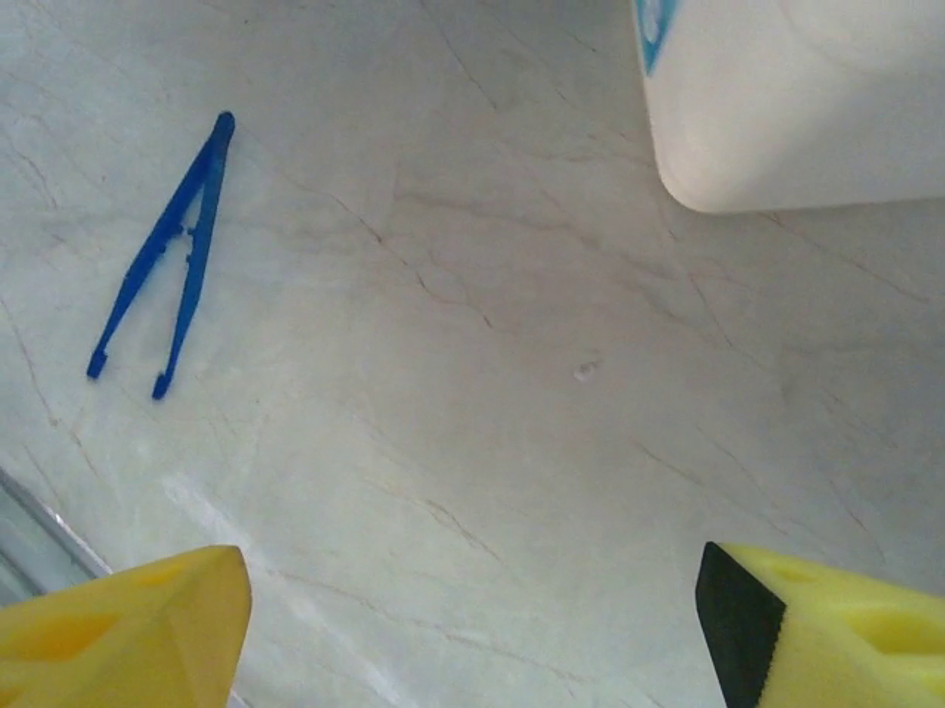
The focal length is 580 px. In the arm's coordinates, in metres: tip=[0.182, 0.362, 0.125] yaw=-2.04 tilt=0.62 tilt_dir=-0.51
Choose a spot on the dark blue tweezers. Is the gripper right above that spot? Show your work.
Dark blue tweezers: at (149, 255)
Going straight down, the gripper lands at: (465, 509)
Error right in the image: about -0.114 m
Error up in the image: about 0.092 m
Image right, in the arm's axes = (cos(yaw), sin(yaw)) = (cos(-2.04), sin(-2.04)) = (-0.452, -0.892)
Image up, in the arm's axes = (-sin(yaw), cos(yaw)) = (0.892, -0.452)
Move = error right * image right + error up * image up = -0.114 * (-0.452, -0.892) + 0.092 * (0.892, -0.452) = (0.134, 0.060) m
Target = tip + move = (0.182, 0.362) + (0.134, 0.060) = (0.316, 0.422) m
Length of the move = sqrt(0.134^2 + 0.060^2) = 0.147 m
Lined up (within 0.02 m)? 0.147 >= 0.02, so no
